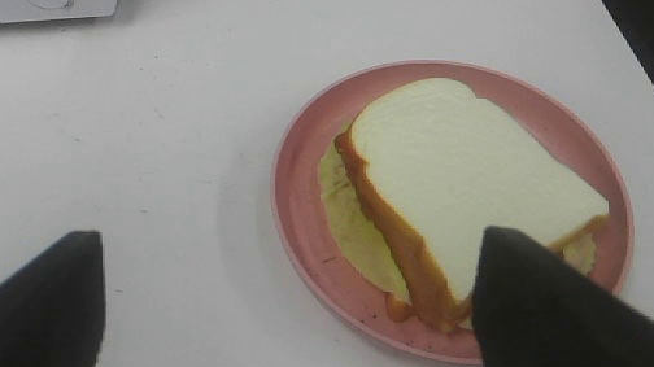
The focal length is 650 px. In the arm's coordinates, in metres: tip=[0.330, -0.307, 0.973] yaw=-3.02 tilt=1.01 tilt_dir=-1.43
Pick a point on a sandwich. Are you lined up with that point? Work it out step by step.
Sandwich: pixel (465, 191)
Where the gripper would land if it went straight down: below the image
Gap right in the image ≈ 0.096 m
Gap up in the image ≈ 0.128 m
Image right, in the arm's axes = (cos(yaw), sin(yaw)) = (cos(-3.02), sin(-3.02)) = (-0.993, -0.121)
Image up, in the arm's axes = (-sin(yaw), cos(yaw)) = (0.121, -0.993)
Move = gap right × image right + gap up × image up = 0.096 × (-0.993, -0.121) + 0.128 × (0.121, -0.993) = (-0.080, -0.139) m
Goal = tip + move = (0.330, -0.307) + (-0.080, -0.139) = (0.250, -0.446) m
Distance to move = √((-0.080)² + (-0.139)²) = 0.160 m
Lined up (within 0.02 m)? 0.160 ≥ 0.02, so no
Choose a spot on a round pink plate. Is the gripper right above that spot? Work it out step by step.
Round pink plate: pixel (309, 147)
Where the gripper would land if it went straight down: below the image
Gap right in the image ≈ 0.013 m
Gap up in the image ≈ 0.187 m
Image right, in the arm's axes = (cos(yaw), sin(yaw)) = (cos(-3.02), sin(-3.02)) = (-0.993, -0.121)
Image up, in the arm's axes = (-sin(yaw), cos(yaw)) = (0.121, -0.993)
Move = gap right × image right + gap up × image up = 0.013 × (-0.993, -0.121) + 0.187 × (0.121, -0.993) = (0.010, -0.187) m
Goal = tip + move = (0.330, -0.307) + (0.010, -0.187) = (0.340, -0.494) m
Distance to move = √(0.010² + (-0.187)²) = 0.187 m
Lined up (within 0.02 m)? 0.187 ≥ 0.02, so no
